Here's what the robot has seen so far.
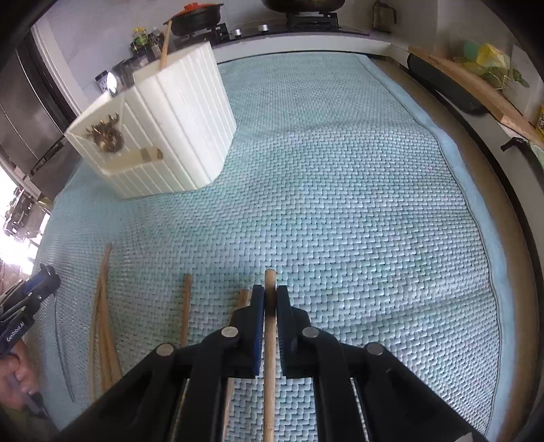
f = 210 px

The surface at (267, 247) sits 6.3 inches from the camera.
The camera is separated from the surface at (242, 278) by 5.9 inches.
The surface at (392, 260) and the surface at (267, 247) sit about 3.9 inches from each other.
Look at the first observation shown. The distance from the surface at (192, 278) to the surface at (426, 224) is 8.2 inches.
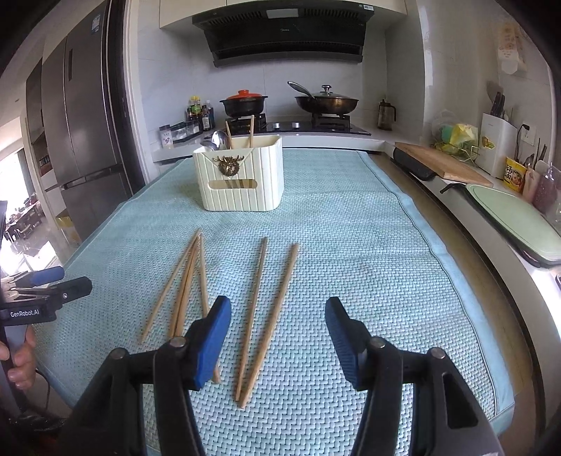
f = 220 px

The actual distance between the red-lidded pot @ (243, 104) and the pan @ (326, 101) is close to 15.8 inches.
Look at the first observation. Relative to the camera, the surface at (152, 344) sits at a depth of 5.1 inches.
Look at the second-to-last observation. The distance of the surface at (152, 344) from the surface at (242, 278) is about 3.8 inches.
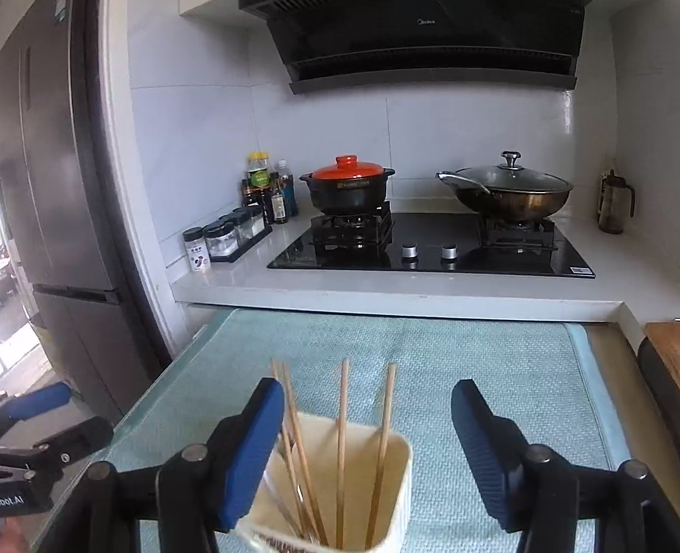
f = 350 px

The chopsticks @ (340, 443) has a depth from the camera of 11.8 inches.
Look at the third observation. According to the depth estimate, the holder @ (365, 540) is 11.4 inches from the camera.
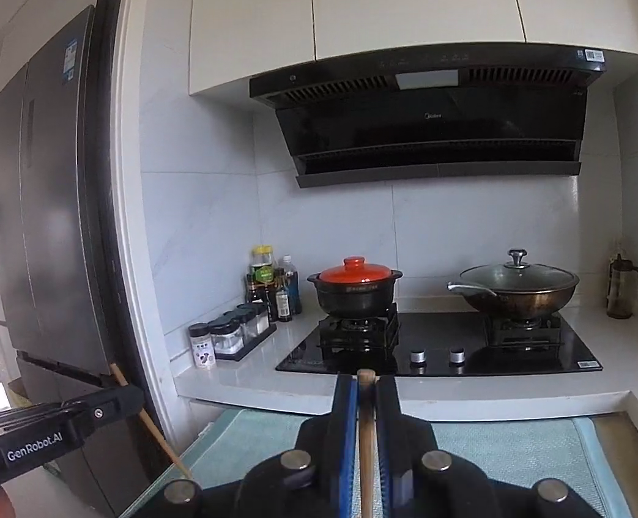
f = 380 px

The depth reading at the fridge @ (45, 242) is 36.4 inches.
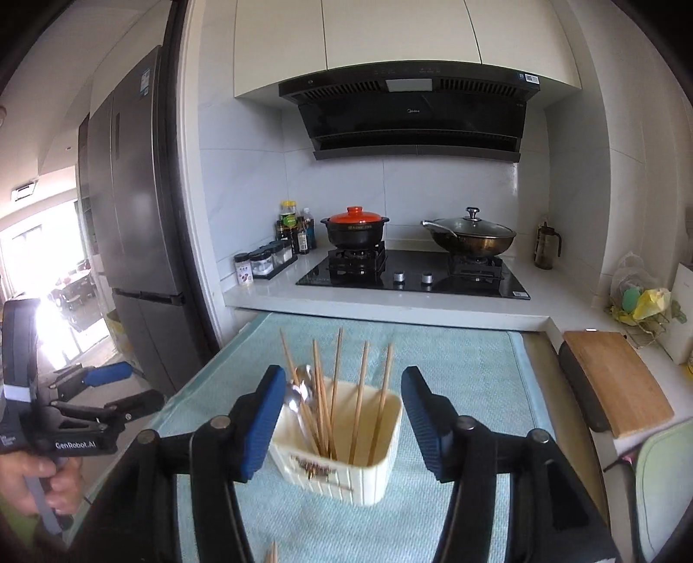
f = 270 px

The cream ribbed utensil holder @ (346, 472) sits 9.7 inches from the camera.
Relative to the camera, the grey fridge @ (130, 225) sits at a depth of 33.3 inches.
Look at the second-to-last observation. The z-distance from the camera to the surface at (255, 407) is 31.1 inches.
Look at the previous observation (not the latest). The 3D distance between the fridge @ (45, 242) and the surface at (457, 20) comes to 49.6 inches.
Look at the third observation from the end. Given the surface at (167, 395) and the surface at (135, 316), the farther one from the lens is the surface at (135, 316).
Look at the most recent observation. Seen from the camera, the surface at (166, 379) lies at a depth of 50.0 inches.
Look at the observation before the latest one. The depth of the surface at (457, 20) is 27.5 inches.
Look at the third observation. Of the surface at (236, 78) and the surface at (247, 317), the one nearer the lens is the surface at (247, 317).
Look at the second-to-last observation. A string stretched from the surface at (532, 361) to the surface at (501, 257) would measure 18.5 inches.
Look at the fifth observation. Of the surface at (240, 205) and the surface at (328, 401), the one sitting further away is the surface at (240, 205).
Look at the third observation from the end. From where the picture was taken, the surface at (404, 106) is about 40.4 inches away.
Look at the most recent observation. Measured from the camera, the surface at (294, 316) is 31.6 inches away.
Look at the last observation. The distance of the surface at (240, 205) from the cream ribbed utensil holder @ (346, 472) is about 37.7 inches.
